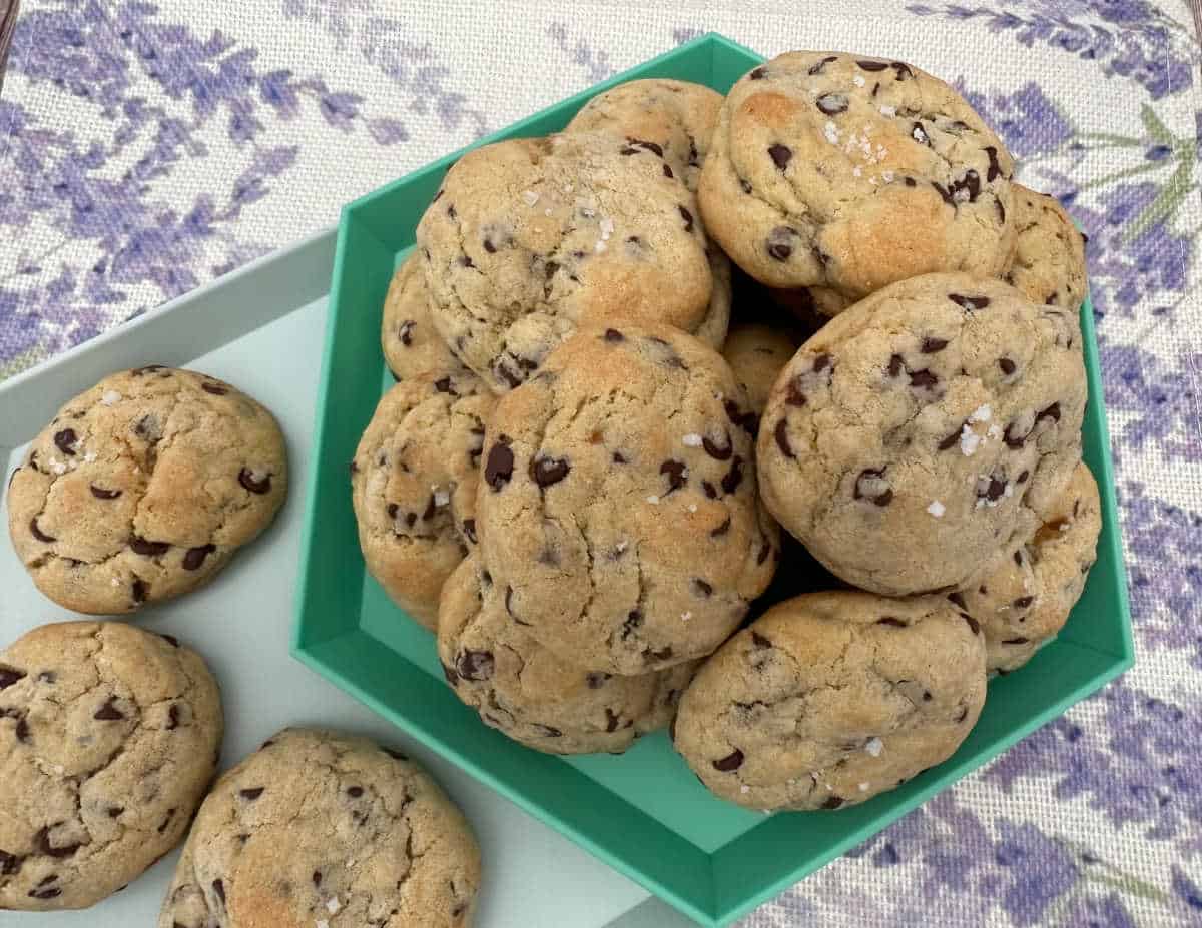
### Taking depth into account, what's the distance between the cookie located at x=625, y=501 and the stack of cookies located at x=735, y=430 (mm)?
A string stretched from the cookie located at x=625, y=501 to the stack of cookies located at x=735, y=430 would measure 37 mm.

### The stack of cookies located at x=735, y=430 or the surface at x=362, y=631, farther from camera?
Between the stack of cookies located at x=735, y=430 and the surface at x=362, y=631, the more distant from the lens is the surface at x=362, y=631.

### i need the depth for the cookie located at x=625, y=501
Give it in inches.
The camera is separated from the cookie located at x=625, y=501 by 12.8 in.

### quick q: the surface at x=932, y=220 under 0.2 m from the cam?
no

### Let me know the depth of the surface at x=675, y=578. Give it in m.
The surface at x=675, y=578 sits 0.328 m from the camera.

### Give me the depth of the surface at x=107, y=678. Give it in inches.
In this image, the depth of the surface at x=107, y=678 is roughly 16.9 in.

